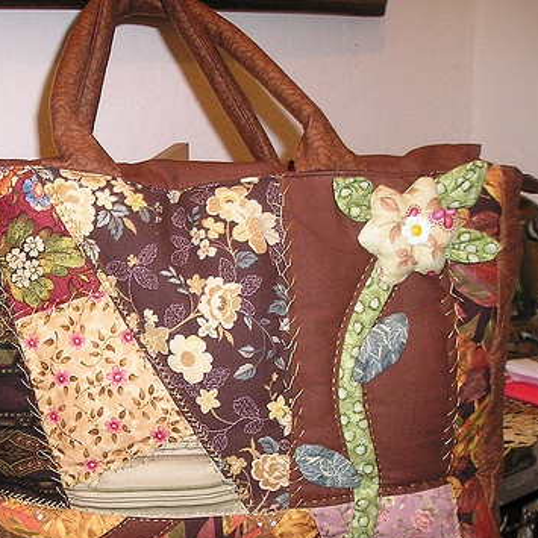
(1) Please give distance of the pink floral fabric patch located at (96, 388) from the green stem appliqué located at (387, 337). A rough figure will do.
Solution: 19 cm
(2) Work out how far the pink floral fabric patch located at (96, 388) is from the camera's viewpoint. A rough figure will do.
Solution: 75 cm
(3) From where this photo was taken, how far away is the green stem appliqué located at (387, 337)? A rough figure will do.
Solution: 75 cm
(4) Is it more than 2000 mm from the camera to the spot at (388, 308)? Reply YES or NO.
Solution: NO
